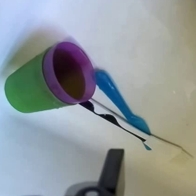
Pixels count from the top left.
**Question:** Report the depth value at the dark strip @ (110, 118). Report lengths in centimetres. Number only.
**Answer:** 51.9

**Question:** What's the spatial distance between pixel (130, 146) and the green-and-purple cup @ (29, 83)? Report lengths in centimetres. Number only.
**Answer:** 20.3

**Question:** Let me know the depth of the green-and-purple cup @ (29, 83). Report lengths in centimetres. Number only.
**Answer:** 43.7

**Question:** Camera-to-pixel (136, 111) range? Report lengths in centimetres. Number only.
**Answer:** 51.0

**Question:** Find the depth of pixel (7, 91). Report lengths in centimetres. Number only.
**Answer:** 47.5

